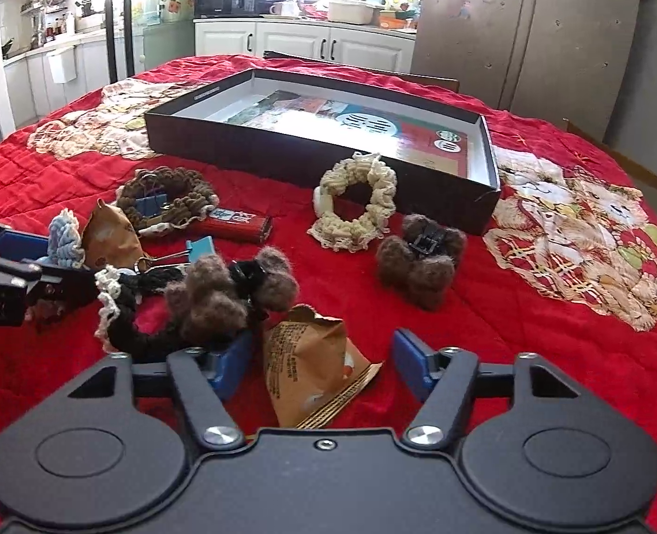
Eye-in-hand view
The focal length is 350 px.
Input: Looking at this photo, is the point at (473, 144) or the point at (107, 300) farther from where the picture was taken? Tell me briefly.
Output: Farther: the point at (473, 144)
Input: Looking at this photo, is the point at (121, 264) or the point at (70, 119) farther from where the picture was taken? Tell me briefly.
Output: Farther: the point at (70, 119)
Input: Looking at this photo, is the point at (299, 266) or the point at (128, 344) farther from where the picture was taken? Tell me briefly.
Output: Farther: the point at (299, 266)
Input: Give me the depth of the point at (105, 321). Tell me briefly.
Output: The point at (105, 321) sits about 121 mm away.
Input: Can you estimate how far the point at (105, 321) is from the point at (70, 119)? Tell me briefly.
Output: They're about 451 mm apart.
